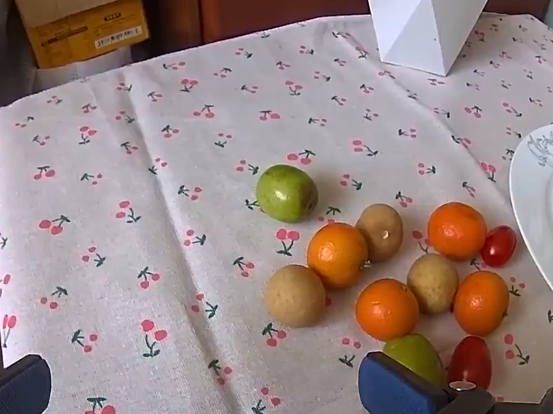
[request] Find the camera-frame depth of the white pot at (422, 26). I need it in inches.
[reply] The camera is 12.0 in from the white pot at (422, 26).
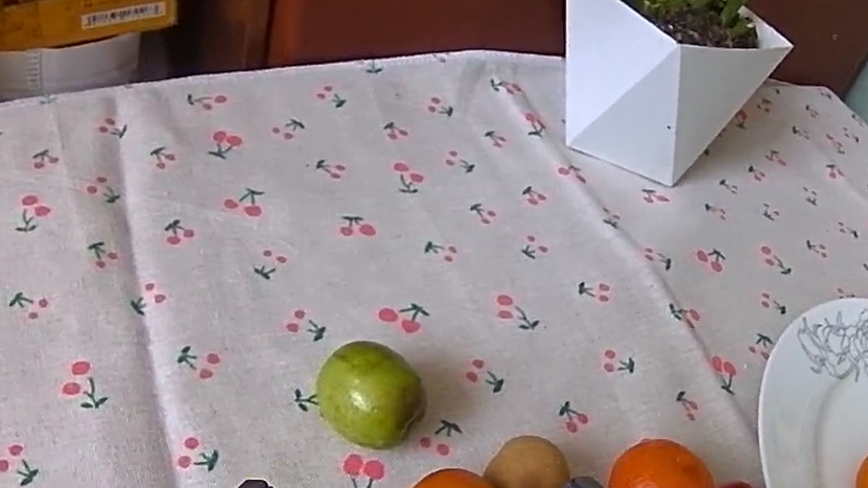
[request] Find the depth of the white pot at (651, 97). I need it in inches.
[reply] The camera is 12.7 in from the white pot at (651, 97).
